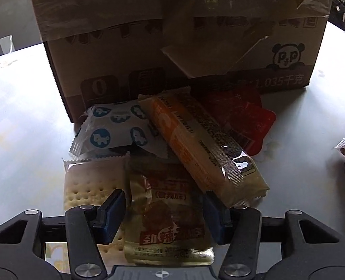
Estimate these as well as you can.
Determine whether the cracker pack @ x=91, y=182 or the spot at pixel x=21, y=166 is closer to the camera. Should be the cracker pack @ x=91, y=182.
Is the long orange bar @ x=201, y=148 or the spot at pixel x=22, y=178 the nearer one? the long orange bar @ x=201, y=148
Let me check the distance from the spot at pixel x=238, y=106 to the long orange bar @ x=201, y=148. ~7.9cm
